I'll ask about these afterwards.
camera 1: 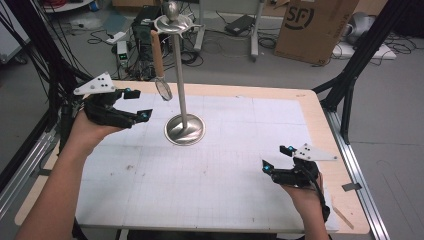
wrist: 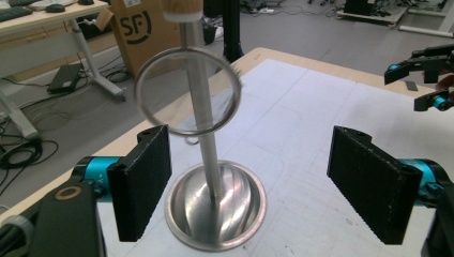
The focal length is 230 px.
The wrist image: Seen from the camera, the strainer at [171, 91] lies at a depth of 171cm.
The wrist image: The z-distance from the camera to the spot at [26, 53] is 148cm.
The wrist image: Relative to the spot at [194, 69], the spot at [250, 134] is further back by 25cm.
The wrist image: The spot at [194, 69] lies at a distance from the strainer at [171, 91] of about 157cm.
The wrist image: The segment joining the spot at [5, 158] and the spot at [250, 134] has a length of 152cm.
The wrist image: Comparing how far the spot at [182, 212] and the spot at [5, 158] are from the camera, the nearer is the spot at [182, 212].
